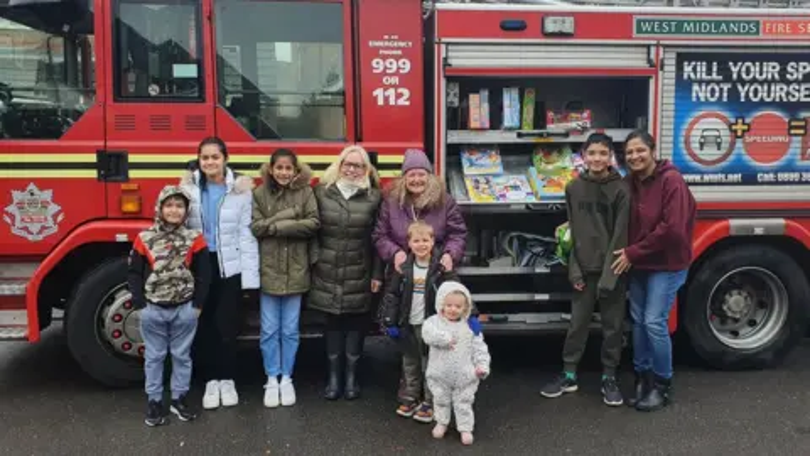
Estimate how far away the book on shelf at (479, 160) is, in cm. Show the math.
Edge pixels: (460, 161), (501, 160)
Real span ~ 28.5 cm
Span in pixels = sqrt((501 - 460)**2 + (161 - 160)**2) = 41 px
Focal length ~ 750 px
Distance from the camera = focal length * real span / span in pixels = 750 * 28.5 / 41 = 521.3 cm
